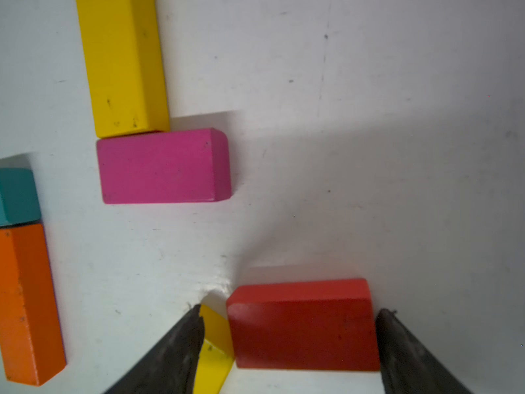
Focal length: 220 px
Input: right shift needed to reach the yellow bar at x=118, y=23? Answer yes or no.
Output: no
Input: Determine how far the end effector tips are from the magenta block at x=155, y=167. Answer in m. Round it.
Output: The separation between the fingertips and the magenta block at x=155, y=167 measures 0.09m.
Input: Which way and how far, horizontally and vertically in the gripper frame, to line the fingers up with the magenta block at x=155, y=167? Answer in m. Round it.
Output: To center the magenta block at x=155, y=167 on the tool axis, the gripper moves 0.06m left and 0.06m up.
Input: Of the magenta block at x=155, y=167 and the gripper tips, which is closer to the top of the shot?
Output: The magenta block at x=155, y=167 is nearer the top of the shot than the gripper tips.
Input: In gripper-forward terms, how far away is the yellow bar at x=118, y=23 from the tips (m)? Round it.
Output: Moving straight along its axis, the tool tip reaches the level of the yellow bar at x=118, y=23 after 0.05m.
